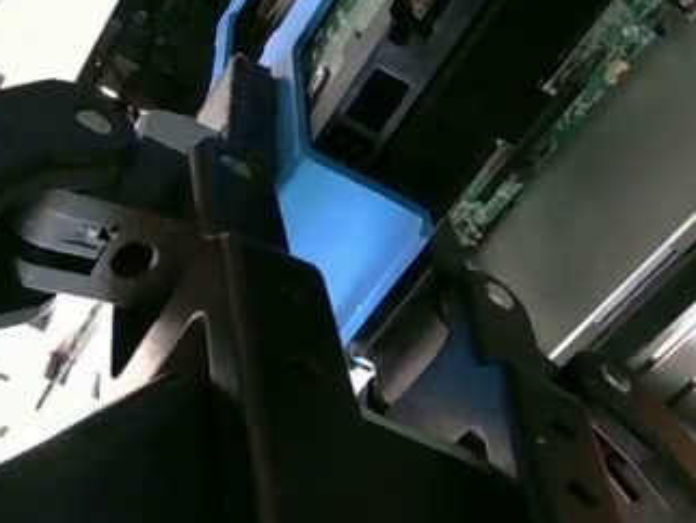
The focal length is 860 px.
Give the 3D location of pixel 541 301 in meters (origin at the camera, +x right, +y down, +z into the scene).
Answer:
(0.093, 0.019, 0.430)

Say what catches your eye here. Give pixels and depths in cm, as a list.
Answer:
- blue bracket (329, 208): 13.0 cm

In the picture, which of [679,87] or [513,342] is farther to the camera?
[679,87]

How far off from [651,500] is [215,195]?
65mm

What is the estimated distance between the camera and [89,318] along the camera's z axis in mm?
551

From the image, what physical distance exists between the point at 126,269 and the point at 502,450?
5.0cm

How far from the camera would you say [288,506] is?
6.8cm

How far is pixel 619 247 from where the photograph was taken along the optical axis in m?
0.391

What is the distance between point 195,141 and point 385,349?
4.3cm

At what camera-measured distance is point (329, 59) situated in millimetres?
142

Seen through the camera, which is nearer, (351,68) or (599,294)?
(351,68)

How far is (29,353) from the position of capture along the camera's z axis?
1.825 ft

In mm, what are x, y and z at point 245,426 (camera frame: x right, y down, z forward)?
(-9, 14, 74)

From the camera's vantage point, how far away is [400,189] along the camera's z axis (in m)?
0.135

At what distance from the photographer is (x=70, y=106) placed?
105mm

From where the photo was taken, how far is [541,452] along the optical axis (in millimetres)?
93

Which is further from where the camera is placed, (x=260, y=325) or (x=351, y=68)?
(x=351, y=68)

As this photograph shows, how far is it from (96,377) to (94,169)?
50.9 cm
